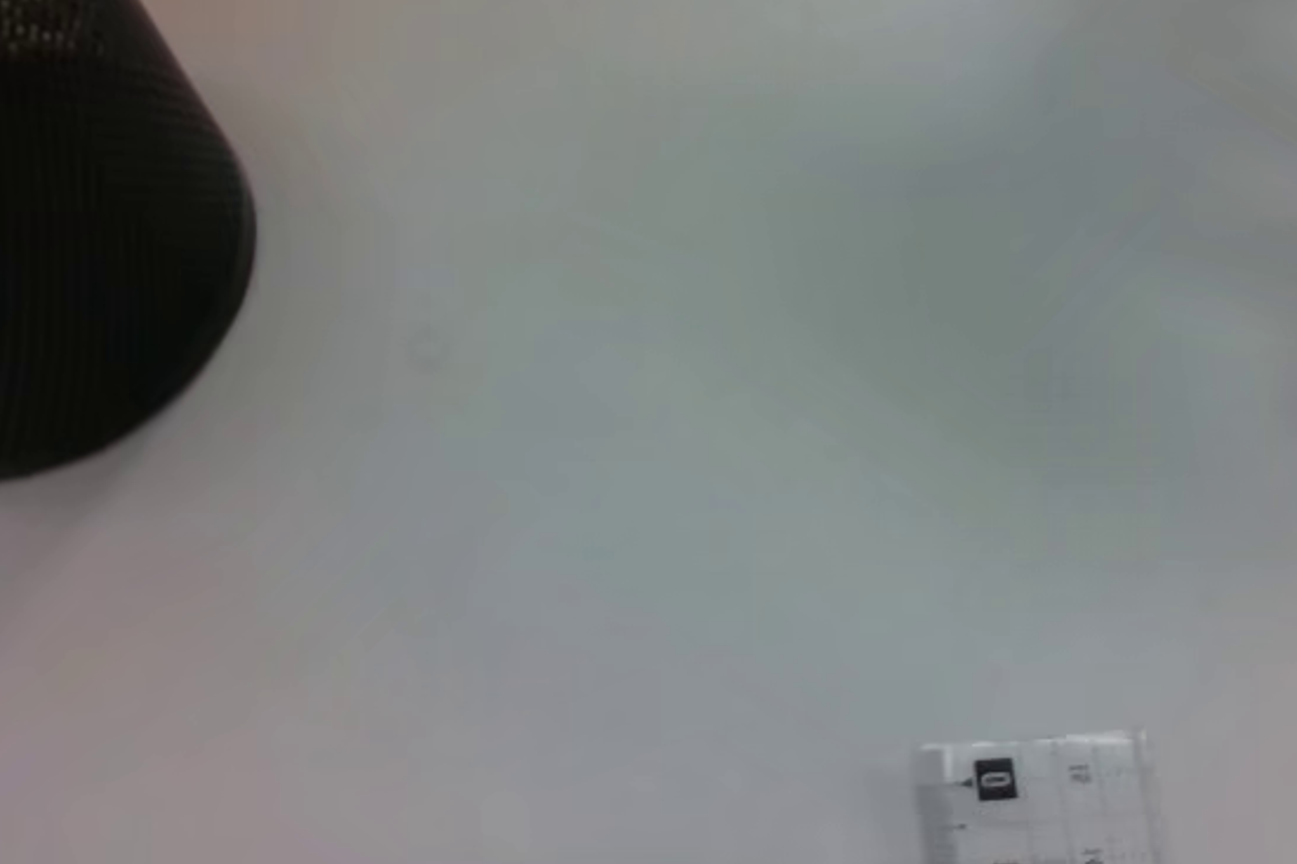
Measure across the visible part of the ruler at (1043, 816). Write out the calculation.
Actual span ≈ 3.2 cm
Edge pixels: (924, 824), (1156, 809)
Apparent span = sqrt((1156 - 924)^2 + (824 - 809)^2) = 232 px
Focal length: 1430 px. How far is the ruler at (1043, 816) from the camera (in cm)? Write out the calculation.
Distance from the camera = focal length * actual span / apparent span = 1430 * 3.2 / 232 = 19.7 cm
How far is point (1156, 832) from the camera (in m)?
0.199
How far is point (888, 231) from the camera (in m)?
0.241
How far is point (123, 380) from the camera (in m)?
0.222
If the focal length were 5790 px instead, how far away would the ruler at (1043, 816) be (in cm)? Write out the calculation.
Distance from the camera = focal length * actual span / apparent span = 5790 * 3.2 / 232 = 79.9 cm
